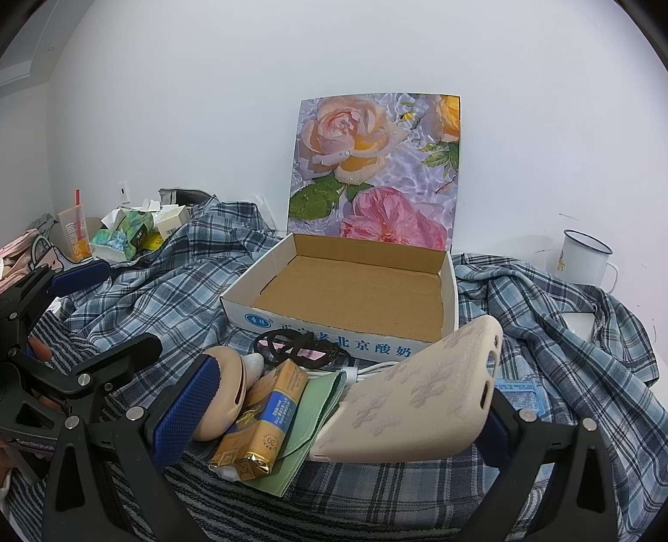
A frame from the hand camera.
Looking through the camera, the spot at pixel column 245, row 474 is about 11 cm away.
Looking through the camera, the spot at pixel column 356, row 324 is about 29 cm away.
The spot at pixel column 312, row 228 lies at a distance from the spot at pixel column 356, row 324 of about 24 cm.
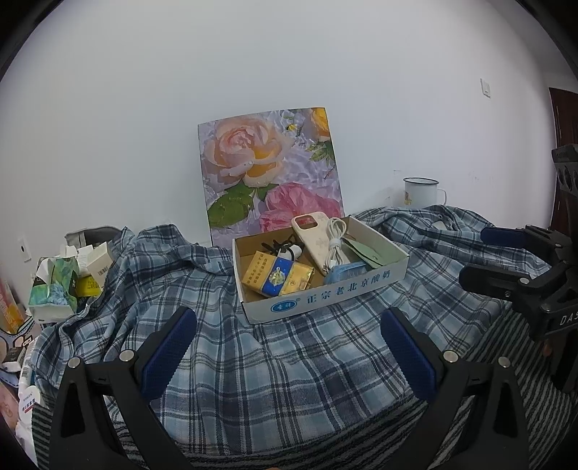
Looking through the camera, the spot at pixel column 159, row 323 is about 26 cm away.
Looking through the camera, the spot at pixel column 416, row 375 is about 6 cm away.
The spot at pixel column 371, row 231 lies at a distance from the spot at pixel column 440, row 330 of about 22 cm.
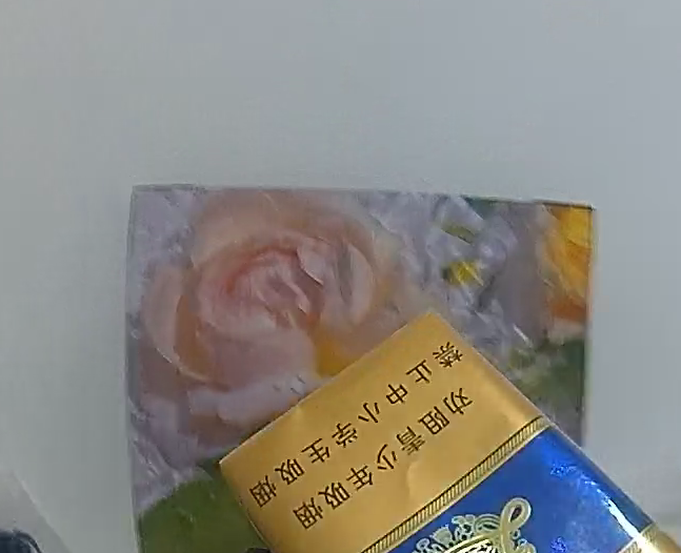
Looking through the camera, the spot at pixel column 221, row 23 is about 40 cm away.
Looking through the camera, the spot at pixel column 538, row 303 is about 40 cm away.
The spot at pixel column 525, row 323 lies at a distance from the spot at pixel column 320, row 236 of about 14 cm.
